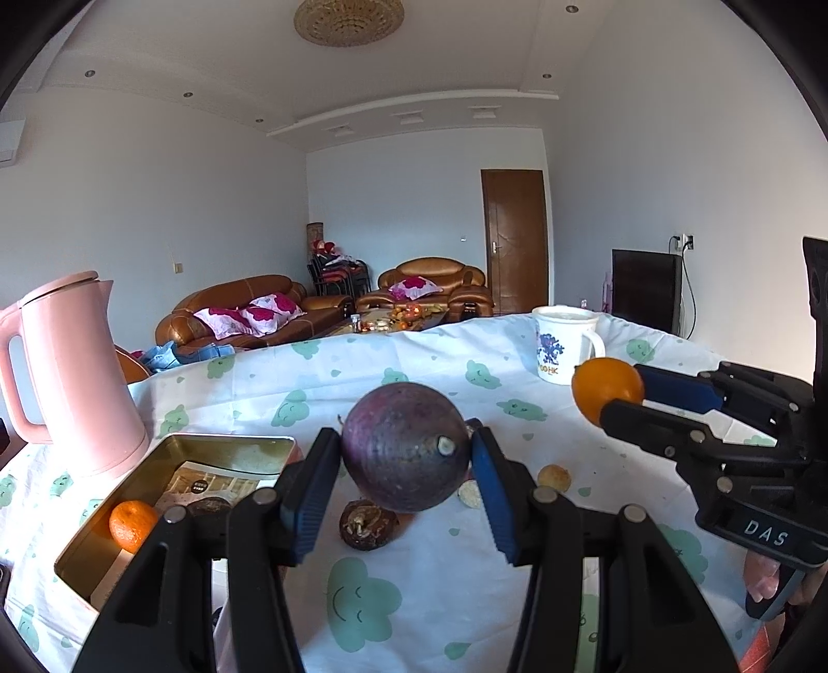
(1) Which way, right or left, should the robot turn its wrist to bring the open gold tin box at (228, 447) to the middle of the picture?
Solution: Left
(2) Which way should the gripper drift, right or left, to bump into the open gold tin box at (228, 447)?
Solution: Left
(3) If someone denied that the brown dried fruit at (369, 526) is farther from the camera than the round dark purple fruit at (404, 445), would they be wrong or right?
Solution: Wrong
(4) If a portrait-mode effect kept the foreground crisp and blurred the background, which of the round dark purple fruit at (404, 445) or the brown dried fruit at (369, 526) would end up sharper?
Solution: The round dark purple fruit
